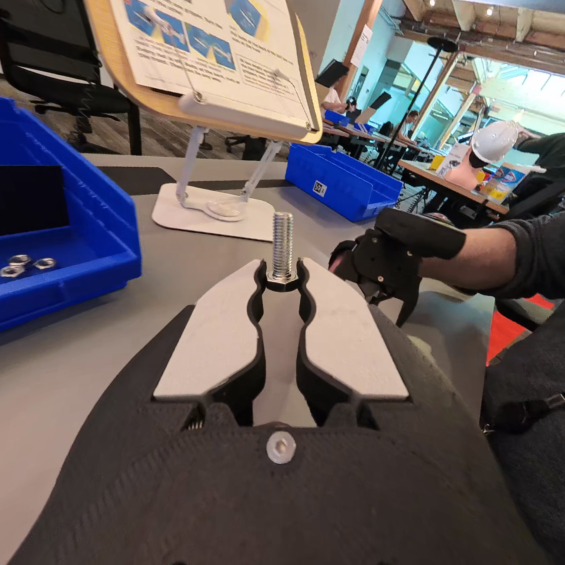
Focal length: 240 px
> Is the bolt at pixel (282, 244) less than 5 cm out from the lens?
nope
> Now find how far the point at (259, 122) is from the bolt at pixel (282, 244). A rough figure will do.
0.30 m
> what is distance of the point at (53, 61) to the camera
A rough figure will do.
1.50 m
